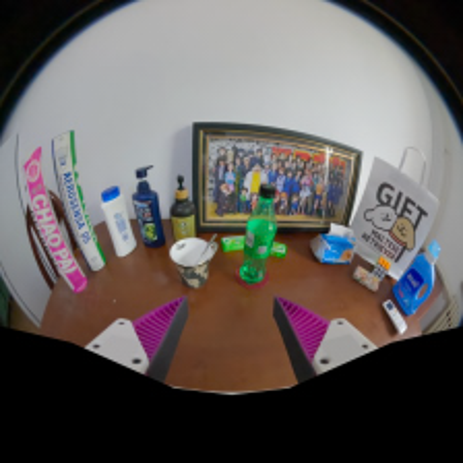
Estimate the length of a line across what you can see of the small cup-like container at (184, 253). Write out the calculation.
Physical size ~ 11.4 cm
Edges: (193, 238), (193, 286)
Size in pixels = 286 - 238 = 48 px
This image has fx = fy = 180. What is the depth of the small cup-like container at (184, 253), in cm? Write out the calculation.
Depth = focal length * physical size / size in pixels = 180 * 11.4 / 48 = 42.8 cm
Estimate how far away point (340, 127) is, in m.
0.520
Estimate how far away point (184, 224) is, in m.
0.496
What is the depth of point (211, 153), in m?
0.511
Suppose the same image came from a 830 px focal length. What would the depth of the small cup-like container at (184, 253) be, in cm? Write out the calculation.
Depth = focal length * physical size / size in pixels = 830 * 11.4 / 48 = 197.1 cm
